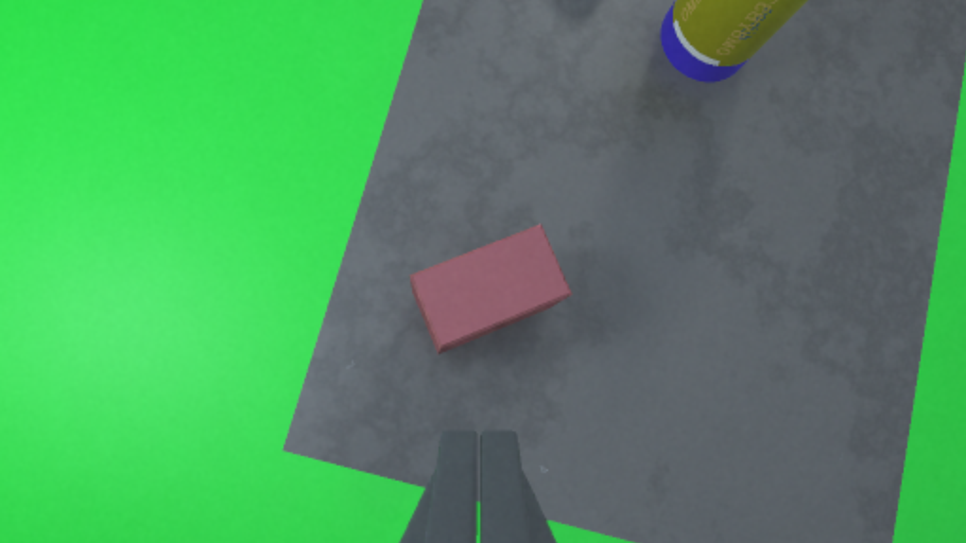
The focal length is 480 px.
1. Work out how far left or right the block at pixel column 488, row 288 is from the claw. Answer in cm. Return JSON. Positive means right.
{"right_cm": 0.4}
2. What lateral offset do the fingertips have to make up to be aligned with the surface at column 948, row 46, in cm? Return JSON. Positive means right.
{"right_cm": 30.6}
3. Is the surface at column 668, row 532 left or right of the gripper, and by how much, in cm? Return JSON. Use signs: + is right.
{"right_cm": 10.5}
